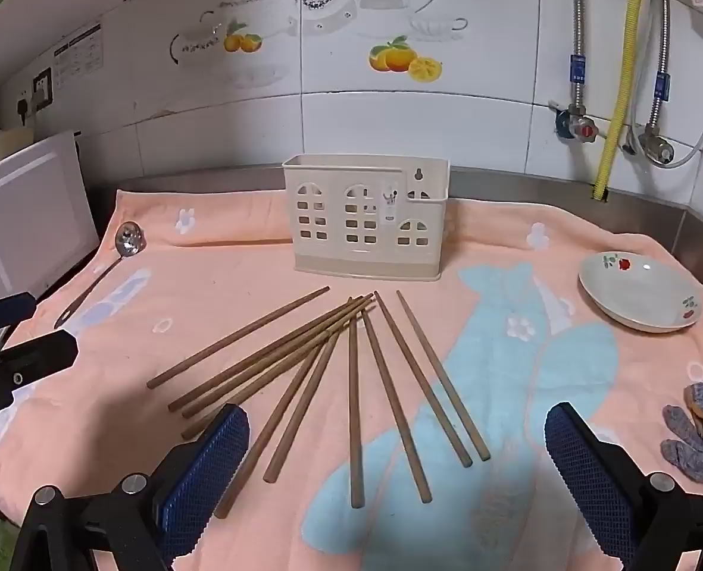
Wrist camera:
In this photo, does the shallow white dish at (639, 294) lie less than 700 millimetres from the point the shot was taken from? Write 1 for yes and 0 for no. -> 1
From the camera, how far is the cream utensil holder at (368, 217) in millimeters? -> 419
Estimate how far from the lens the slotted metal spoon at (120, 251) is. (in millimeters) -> 568
